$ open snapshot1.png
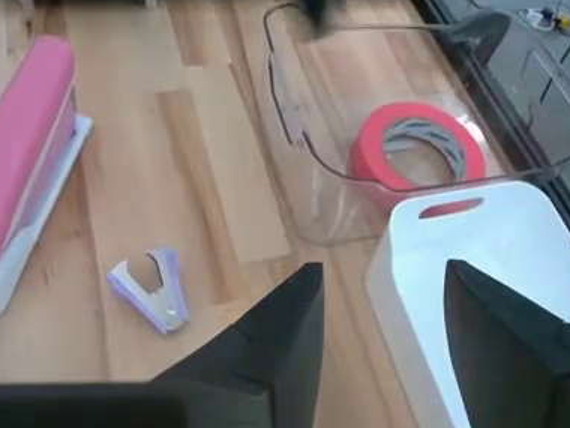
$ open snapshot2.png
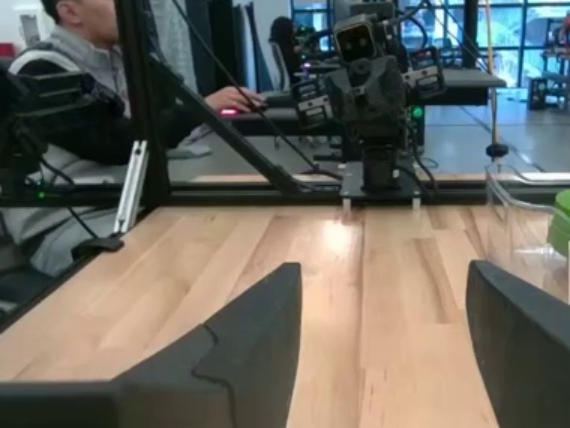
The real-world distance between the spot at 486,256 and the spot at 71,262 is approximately 509 mm.
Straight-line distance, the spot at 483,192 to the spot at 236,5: 4867 mm.
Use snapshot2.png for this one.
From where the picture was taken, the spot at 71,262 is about 641 mm away.
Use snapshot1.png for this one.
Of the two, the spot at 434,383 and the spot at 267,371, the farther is the spot at 434,383.
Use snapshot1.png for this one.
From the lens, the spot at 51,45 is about 335 mm away.
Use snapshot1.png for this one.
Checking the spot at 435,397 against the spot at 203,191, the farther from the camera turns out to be the spot at 203,191.
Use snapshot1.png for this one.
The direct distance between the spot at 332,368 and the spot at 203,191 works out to 166 mm.
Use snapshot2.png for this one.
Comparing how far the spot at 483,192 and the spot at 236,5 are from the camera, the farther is the spot at 236,5.
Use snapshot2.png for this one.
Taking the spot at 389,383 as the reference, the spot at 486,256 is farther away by 188 mm.
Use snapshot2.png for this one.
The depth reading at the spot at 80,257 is 647 mm.
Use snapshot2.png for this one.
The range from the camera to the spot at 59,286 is 567 mm.
